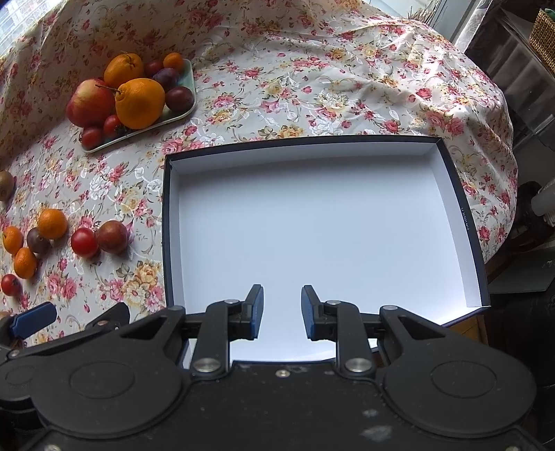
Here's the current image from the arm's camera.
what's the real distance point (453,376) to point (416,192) roughly 27.8 centimeters
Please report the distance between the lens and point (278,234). roughly 25.7 centimeters
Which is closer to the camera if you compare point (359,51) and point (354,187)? point (354,187)
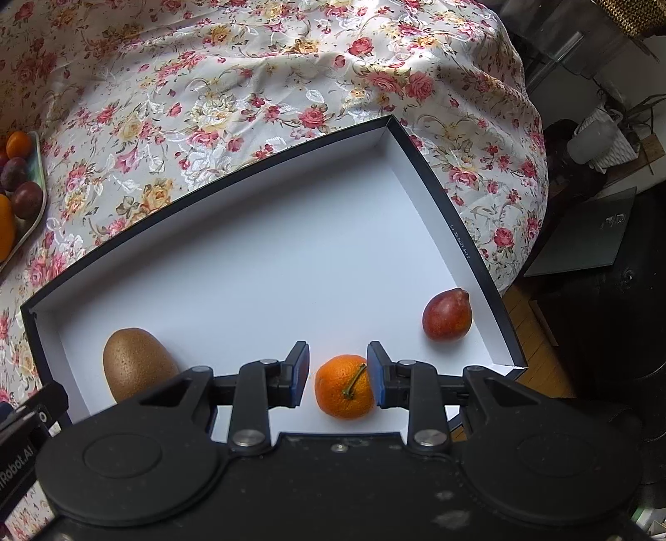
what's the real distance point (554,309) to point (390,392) roughly 70.4 centimeters
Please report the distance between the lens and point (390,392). roughly 9.3 centimeters
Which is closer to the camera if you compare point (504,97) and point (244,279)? point (244,279)
